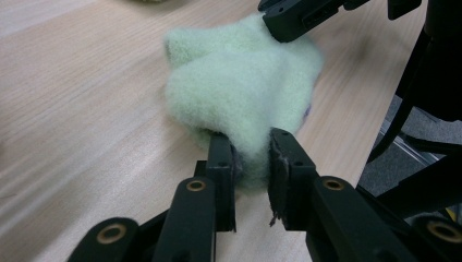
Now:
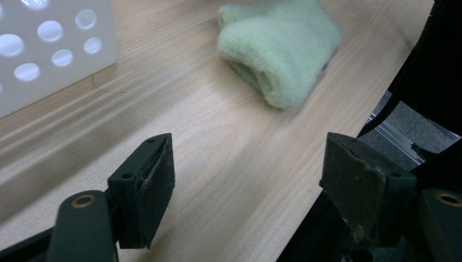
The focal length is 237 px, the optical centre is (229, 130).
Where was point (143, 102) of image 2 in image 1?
[43, 207]
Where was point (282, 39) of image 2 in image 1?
[245, 93]
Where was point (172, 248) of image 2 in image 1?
out of view
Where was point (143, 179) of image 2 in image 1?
on the gripper
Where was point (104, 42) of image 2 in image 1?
out of view
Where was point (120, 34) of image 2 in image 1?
[14, 94]
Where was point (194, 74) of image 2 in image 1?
[127, 145]
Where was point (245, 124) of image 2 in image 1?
hidden
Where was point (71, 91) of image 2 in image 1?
out of view
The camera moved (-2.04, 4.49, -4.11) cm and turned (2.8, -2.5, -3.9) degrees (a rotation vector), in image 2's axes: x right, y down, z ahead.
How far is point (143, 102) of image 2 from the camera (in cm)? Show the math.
Match in image 1: (43, 207)
Lens distortion: small
Without the rotation = (43, 207) rotated by (-2.8, 2.5, 3.9) degrees = (51, 205)
Shift in y = 205 - 102 = 103 px
Pixels from centre = 205 - 130 = 75 px
Depth = (focal length × move down - pixels from centre × move ahead) / shift = (237 × 4.49 - 75 × (-4.11)) / 103 = (1064.13 - (-308.25)) / 103 = 1372.38 / 103 = 13.3 cm
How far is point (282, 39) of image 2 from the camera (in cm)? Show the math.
Match in image 1: (245, 93)
Lens distortion: small
Without the rotation = (245, 93) rotated by (-2.8, 2.5, 3.9) degrees = (257, 106)
Shift in y = 106 - 39 = 67 px
Pixels from centre = 106 - 130 = -24 px
Depth = (focal length × move down - pixels from centre × move ahead) / shift = (237 × 4.49 - (-24) × (-4.11)) / 67 = (1064.13 - 98.64) / 67 = 965.49 / 67 = 14.4 cm
